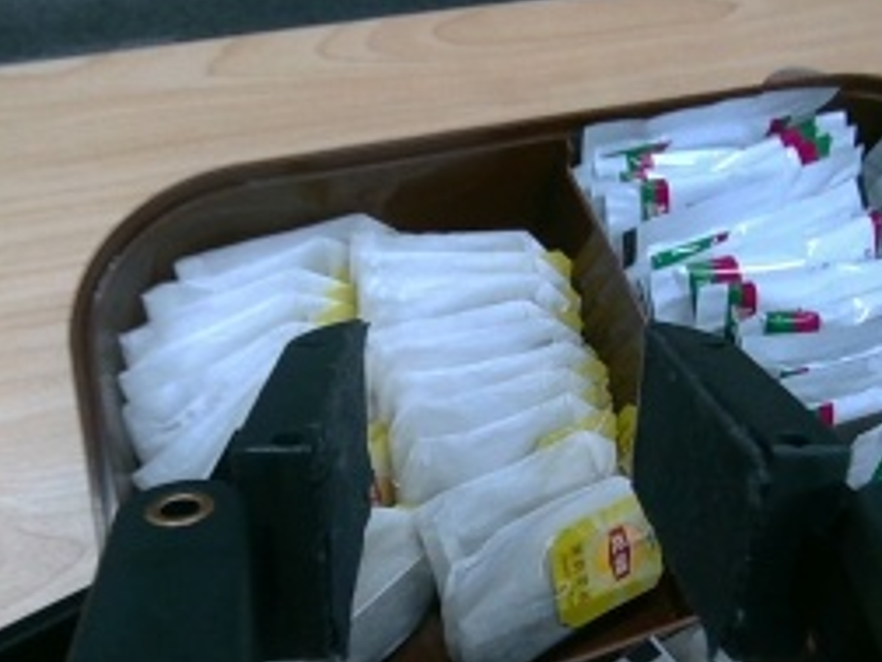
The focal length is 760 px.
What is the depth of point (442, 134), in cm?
19.9
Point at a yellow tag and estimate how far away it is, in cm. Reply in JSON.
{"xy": [603, 551], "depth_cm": 18.1}
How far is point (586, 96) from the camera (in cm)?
30.0
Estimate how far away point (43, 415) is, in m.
0.213
